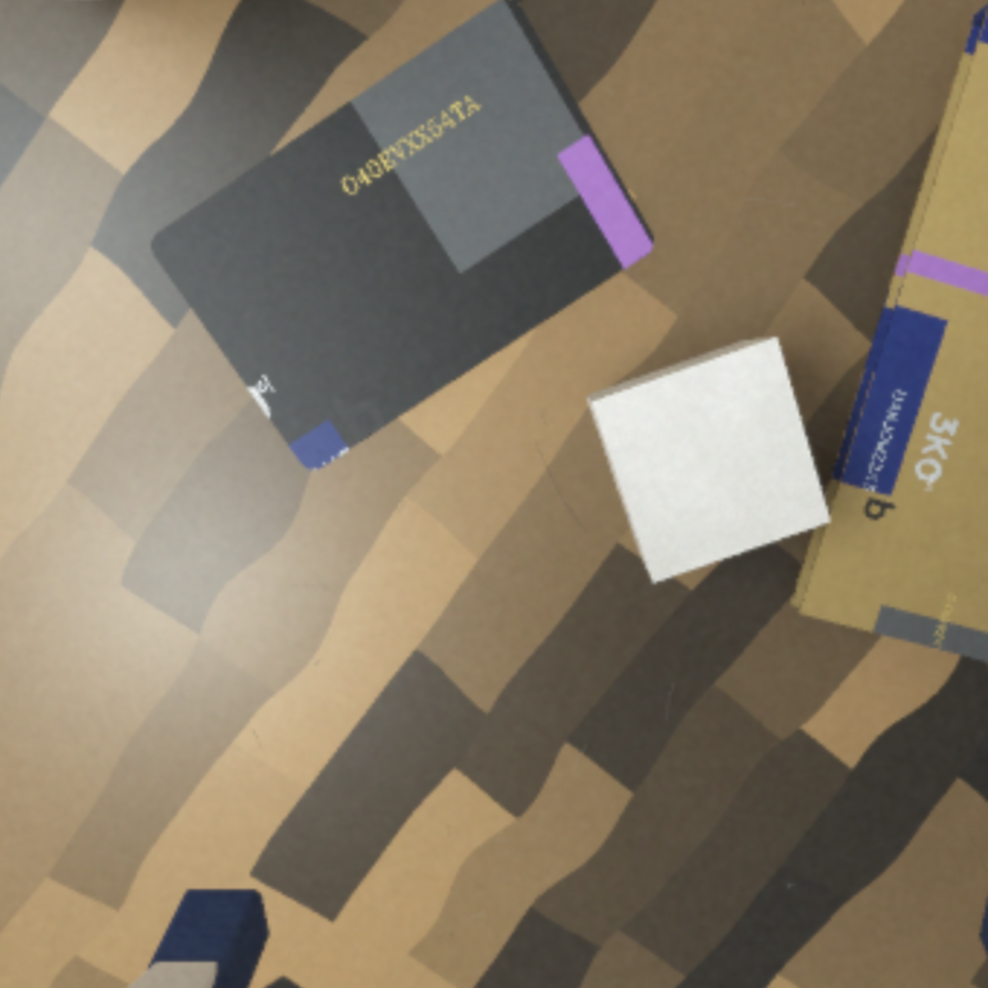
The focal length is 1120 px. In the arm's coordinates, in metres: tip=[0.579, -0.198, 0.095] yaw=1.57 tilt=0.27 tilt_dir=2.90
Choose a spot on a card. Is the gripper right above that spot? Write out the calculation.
Card: pixel (405, 236)
Where the gripper would land: (591, 656)
Error right in the image ≈ -0.036 m
Error up in the image ≈ 0.088 m
Image right, in the arm's axes = (cos(yaw), sin(yaw)) = (cos(1.57), sin(1.57)) = (0.001, 1.000)
Image up, in the arm's axes = (-sin(yaw), cos(yaw)) = (-1.000, 0.001)
Move = error right × image right + error up × image up = -0.036 × (0.001, 1.000) + 0.088 × (-1.000, 0.001) = (-0.088, -0.036) m
Target = tip + move = (0.579, -0.198) + (-0.088, -0.036) = (0.491, -0.234) m
Length of the move = √((-0.088)² + (-0.036)²) = 0.095 m
Lined up (within 0.02 m)? 0.095 ≥ 0.02, so no
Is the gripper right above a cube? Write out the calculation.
Cube: pixel (710, 457)
Where the gripper would land: (591, 656)
Error right in the image ≈ 0.021 m
Error up in the image ≈ 0.047 m
Image right, in the arm's axes = (cos(yaw), sin(yaw)) = (cos(1.57), sin(1.57)) = (0.001, 1.000)
Image up, in the arm's axes = (-sin(yaw), cos(yaw)) = (-1.000, 0.001)
Move = error right × image right + error up × image up = 0.021 × (0.001, 1.000) + 0.047 × (-1.000, 0.001) = (-0.047, 0.021) m
Target = tip + move = (0.579, -0.198) + (-0.047, 0.021) = (0.532, -0.177) m
Length of the move = √((-0.047)² + 0.021²) = 0.051 m
Lined up (within 0.02 m)? 0.051 ≥ 0.02, so no
